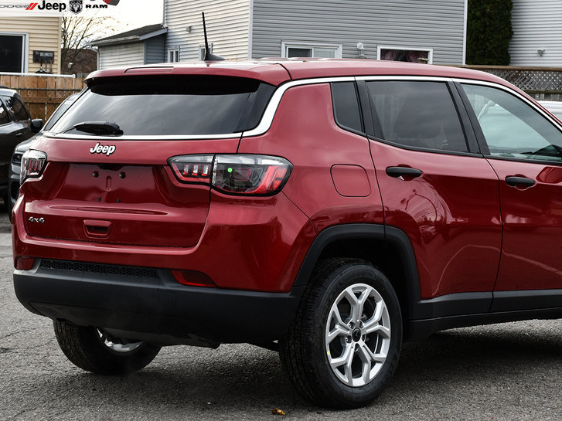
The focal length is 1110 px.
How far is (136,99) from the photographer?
566 cm

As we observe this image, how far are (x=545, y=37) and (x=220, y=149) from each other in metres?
39.3

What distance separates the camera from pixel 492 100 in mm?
6559

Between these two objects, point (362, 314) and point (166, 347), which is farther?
point (166, 347)

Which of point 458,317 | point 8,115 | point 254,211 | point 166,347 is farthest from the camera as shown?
point 8,115

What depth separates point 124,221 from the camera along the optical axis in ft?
17.5

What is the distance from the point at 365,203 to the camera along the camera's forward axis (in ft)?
18.1

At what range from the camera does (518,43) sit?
43418 mm

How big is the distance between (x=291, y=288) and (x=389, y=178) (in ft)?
2.79

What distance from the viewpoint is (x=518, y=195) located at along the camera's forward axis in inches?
250

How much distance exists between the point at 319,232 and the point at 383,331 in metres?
0.73

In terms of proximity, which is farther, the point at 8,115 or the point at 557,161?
the point at 8,115

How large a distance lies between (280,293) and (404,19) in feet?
101

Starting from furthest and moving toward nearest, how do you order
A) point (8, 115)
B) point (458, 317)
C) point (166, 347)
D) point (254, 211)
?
point (8, 115)
point (166, 347)
point (458, 317)
point (254, 211)

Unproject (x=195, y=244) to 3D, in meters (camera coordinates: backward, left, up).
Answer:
(-5.16, 0.39, -0.16)

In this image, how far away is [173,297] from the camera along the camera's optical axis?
5156mm

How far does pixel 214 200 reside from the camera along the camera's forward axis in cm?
515

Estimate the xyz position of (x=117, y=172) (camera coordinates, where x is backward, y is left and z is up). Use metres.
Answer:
(-5.40, 0.79, 0.18)

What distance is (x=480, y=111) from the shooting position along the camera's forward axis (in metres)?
6.44

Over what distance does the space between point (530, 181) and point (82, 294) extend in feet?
8.81

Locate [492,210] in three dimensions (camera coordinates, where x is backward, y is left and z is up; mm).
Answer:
(-6182, -1182, 0)

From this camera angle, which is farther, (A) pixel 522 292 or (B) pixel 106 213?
(A) pixel 522 292

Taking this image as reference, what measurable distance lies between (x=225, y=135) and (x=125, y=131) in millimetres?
575
